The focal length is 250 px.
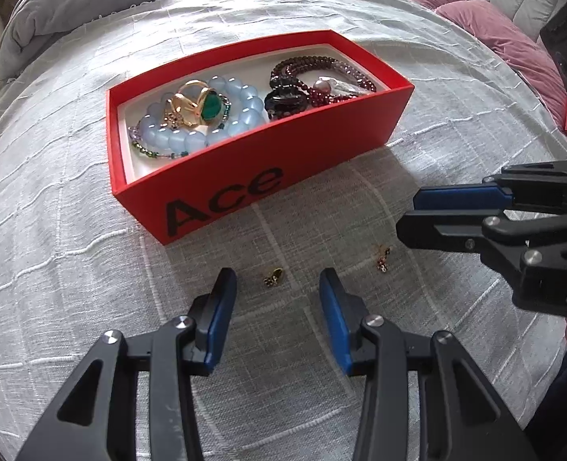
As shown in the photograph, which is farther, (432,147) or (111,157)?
(432,147)

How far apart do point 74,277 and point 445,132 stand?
32.5cm

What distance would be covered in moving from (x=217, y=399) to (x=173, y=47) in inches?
13.88

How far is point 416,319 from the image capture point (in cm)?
12.2

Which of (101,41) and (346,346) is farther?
(101,41)

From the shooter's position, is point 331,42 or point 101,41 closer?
point 331,42

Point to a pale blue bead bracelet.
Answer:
(246, 102)

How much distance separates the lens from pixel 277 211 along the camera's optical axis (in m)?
0.142

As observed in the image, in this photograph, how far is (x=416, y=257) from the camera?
0.448ft

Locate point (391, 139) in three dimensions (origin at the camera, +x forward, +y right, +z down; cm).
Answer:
(17.5, 8.7, -7.2)

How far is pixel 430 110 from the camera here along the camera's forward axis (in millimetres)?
196

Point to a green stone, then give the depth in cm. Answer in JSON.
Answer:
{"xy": [206, 106], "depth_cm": 11.4}

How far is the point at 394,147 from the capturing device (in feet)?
0.561

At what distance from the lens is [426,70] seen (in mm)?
235

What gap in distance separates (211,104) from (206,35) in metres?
0.228

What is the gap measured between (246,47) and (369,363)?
0.616ft

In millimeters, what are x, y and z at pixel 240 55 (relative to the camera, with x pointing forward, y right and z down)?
(138, -29, -121)

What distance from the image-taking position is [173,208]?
4.20 inches

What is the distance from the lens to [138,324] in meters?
0.111
